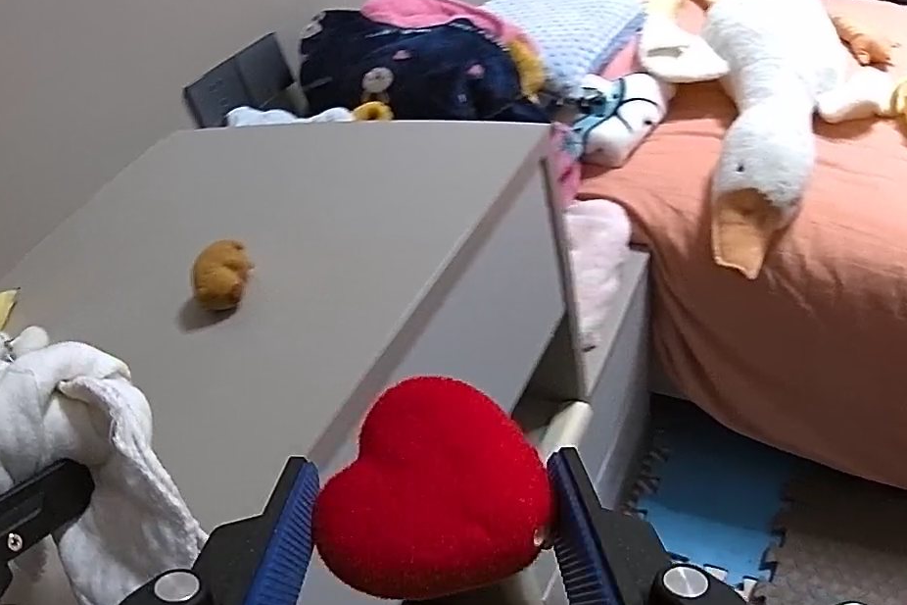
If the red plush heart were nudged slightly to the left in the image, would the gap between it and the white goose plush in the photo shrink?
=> No.
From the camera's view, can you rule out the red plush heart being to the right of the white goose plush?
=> Yes.
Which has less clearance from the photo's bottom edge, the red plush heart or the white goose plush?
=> The red plush heart.
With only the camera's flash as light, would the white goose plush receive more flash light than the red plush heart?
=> No.
